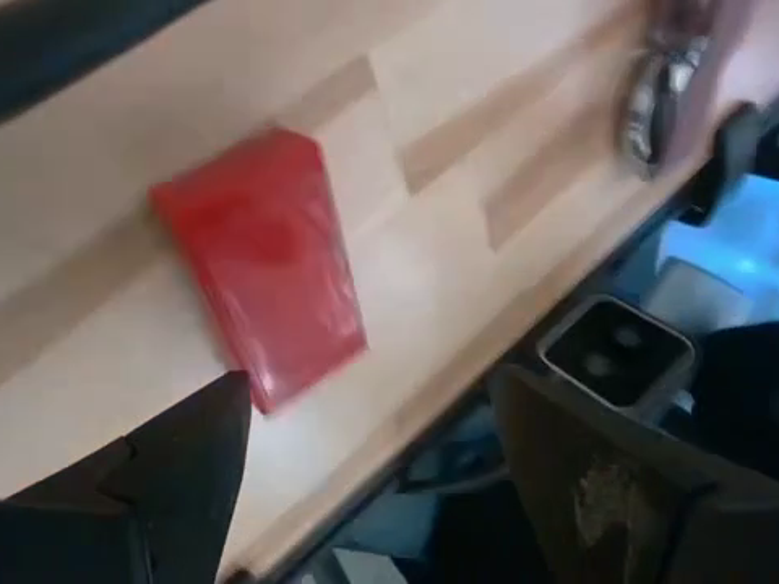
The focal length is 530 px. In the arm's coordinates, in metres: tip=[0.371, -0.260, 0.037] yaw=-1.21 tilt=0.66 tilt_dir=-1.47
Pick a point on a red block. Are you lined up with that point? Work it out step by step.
Red block: at (268, 265)
Going straight down, the gripper lands at: (301, 327)
Offset right in the picture ~ -0.009 m
Offset up in the picture ~ 0.019 m
Picture right, in the arm's axes = (cos(yaw), sin(yaw)) = (cos(-1.21), sin(-1.21)) = (0.353, -0.936)
Picture up, in the arm's axes = (-sin(yaw), cos(yaw)) = (0.936, 0.353)
Move = offset right * picture right + offset up * picture up = -0.009 * (0.353, -0.936) + 0.019 * (0.936, 0.353) = (0.015, 0.015) m
Goal = tip + move = (0.371, -0.260) + (0.015, 0.015) = (0.386, -0.245) m
Length of the move = sqrt(0.015**2 + 0.015**2) = 0.021 m
Lined up (within 0.02 m)? 0.021 >= 0.02, so no
